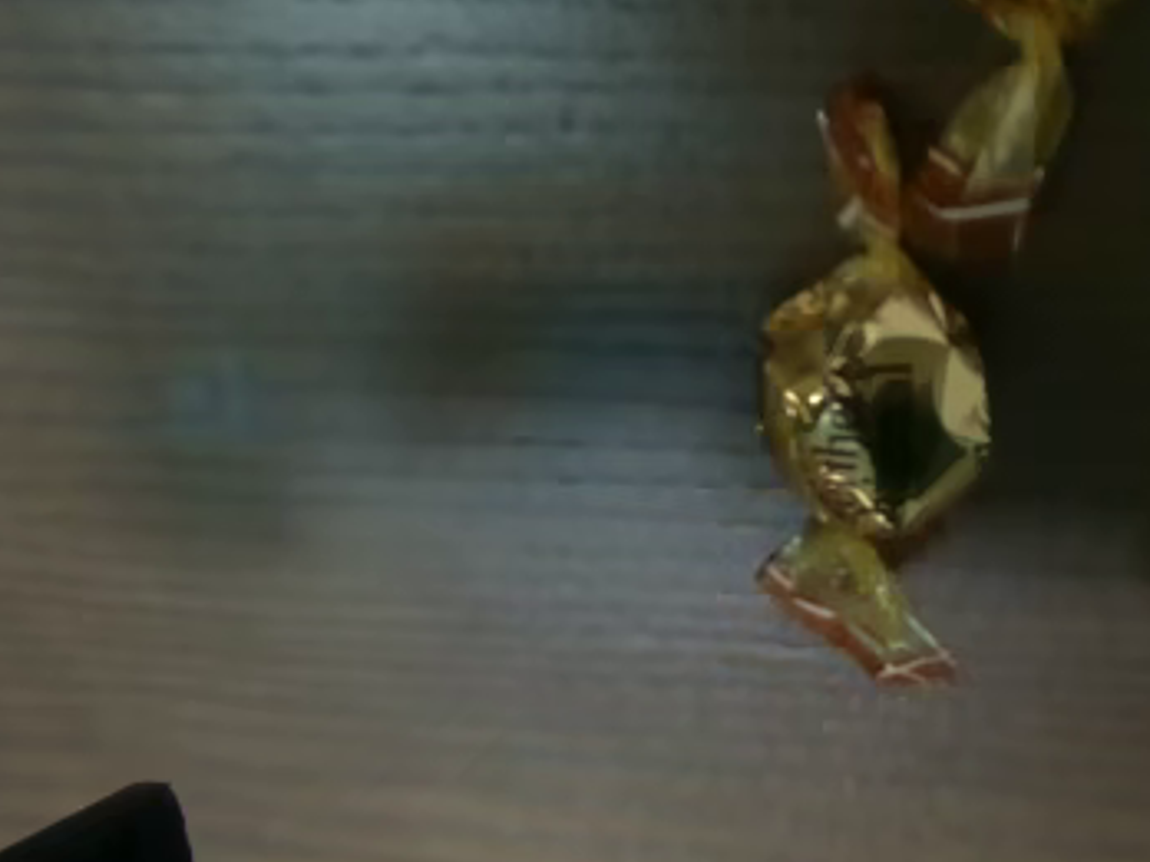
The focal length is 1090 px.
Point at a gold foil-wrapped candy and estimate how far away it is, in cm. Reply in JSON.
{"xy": [874, 394], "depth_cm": 10.0}
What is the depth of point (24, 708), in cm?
14.2
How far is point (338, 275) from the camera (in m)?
0.111
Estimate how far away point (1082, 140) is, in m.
0.100
